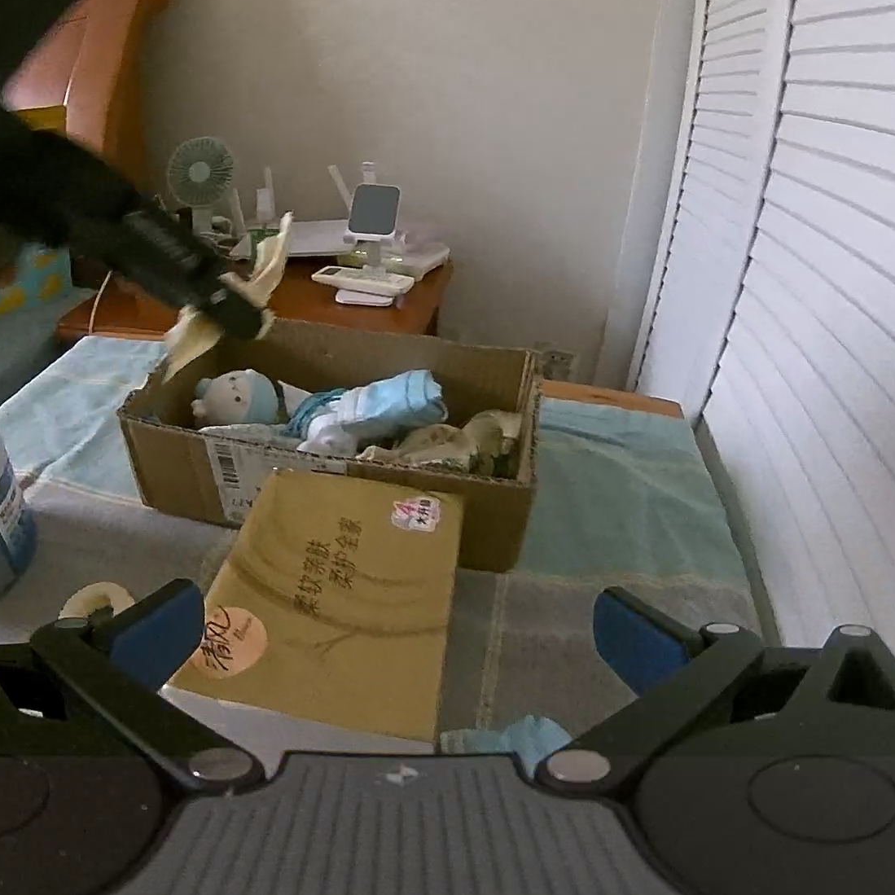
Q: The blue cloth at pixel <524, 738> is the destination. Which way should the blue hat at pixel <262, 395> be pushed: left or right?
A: right
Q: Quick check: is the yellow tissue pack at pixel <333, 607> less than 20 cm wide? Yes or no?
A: yes
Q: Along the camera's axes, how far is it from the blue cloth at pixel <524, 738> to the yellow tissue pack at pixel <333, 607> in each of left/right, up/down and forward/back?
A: 7.1 cm left, then 4.9 cm up, then 1.4 cm forward
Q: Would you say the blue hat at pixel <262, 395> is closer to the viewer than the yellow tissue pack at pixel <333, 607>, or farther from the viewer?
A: farther
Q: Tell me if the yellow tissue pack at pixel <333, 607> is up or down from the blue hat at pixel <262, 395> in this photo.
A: down
